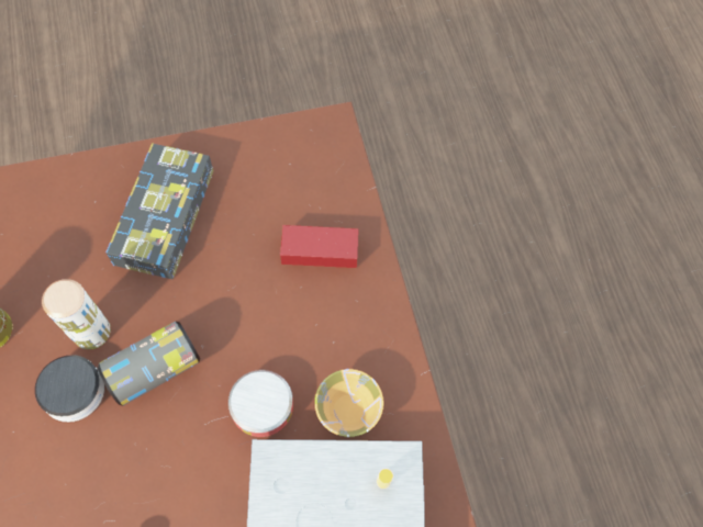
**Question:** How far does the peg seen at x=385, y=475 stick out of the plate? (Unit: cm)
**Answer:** 4

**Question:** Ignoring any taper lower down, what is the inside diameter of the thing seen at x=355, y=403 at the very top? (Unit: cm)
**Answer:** 9

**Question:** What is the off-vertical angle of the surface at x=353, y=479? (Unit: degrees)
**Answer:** 90

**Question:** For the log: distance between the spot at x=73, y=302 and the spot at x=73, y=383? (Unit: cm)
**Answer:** 13

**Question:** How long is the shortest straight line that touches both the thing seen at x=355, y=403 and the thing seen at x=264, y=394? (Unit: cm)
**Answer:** 3

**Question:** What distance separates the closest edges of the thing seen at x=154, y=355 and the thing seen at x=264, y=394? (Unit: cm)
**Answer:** 6

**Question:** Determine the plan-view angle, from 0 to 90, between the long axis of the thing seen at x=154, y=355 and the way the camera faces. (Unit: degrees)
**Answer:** 55

